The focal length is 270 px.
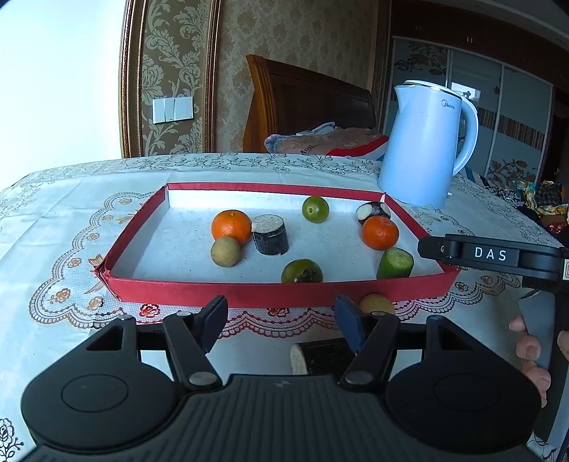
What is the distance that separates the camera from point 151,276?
0.225 metres

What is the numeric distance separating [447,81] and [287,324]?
3.854 metres

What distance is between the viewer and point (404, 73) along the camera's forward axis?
2877mm

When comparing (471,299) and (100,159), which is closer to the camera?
(471,299)

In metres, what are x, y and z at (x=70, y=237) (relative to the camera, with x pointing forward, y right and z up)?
(0.260, -0.268, -0.002)

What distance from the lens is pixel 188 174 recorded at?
1.523 ft

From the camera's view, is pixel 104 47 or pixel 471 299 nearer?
pixel 471 299

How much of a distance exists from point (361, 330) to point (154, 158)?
62.4 cm

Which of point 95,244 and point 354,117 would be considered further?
point 354,117

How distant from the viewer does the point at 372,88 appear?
2419mm

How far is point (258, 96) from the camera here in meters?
1.120

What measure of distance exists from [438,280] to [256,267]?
0.175 metres

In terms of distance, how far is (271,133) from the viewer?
120.2 cm

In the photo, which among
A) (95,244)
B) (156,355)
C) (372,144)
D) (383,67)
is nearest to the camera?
(156,355)

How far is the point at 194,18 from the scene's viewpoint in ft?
2.345

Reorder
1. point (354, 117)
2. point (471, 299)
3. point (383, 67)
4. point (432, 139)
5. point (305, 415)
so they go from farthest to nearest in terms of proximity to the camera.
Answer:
point (383, 67) > point (354, 117) > point (432, 139) > point (471, 299) > point (305, 415)

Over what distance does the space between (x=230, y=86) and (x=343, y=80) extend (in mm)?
1309

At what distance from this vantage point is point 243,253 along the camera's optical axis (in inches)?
10.65

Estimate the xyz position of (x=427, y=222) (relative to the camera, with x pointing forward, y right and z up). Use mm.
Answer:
(385, 236, 23)

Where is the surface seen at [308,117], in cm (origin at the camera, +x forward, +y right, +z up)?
(146.2, 15.6, 70.7)

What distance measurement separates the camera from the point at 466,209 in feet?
1.552

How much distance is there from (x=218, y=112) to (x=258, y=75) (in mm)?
260

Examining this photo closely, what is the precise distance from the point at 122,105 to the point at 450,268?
3.055 feet
